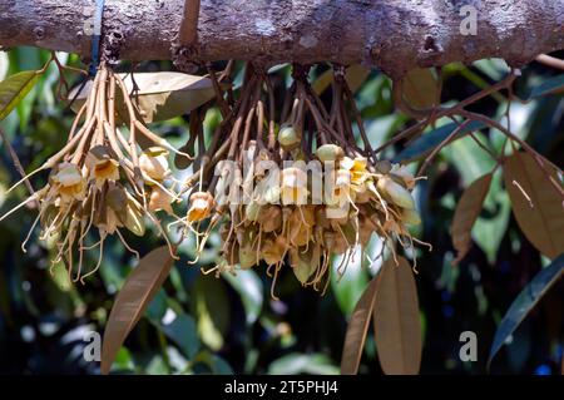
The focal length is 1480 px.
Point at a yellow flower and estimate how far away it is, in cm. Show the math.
Location: (102, 166)
Opposite edges: (97, 146), (105, 181)
Size in the image = √((105 − 97)² + (181 − 146)²) = 36 px
Physical size ≈ 3.2 cm
Depth = focal length × physical size / size in the image = 1480 × 3.2 / 36 = 131.6 cm
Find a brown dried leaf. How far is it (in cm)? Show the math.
Location: (158, 94)
Opposite edges: (69, 97), (214, 92)
Size in the image = √((214 − 69)² + (97 − 92)²) = 145 px
Physical size ≈ 15.3 cm
Depth = focal length × physical size / size in the image = 1480 × 15.3 / 145 = 156.2 cm
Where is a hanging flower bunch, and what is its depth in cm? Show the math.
Location: (296, 186)
Opposite edges: (201, 166), (416, 213)
Size in the image = √((416 − 201)² + (213 − 166)²) = 220 px
Physical size ≈ 20.0 cm
Depth = focal length × physical size / size in the image = 1480 × 20.0 / 220 = 134.5 cm
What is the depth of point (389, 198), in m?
1.330
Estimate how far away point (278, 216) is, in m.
1.313
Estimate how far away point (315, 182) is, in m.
1.313
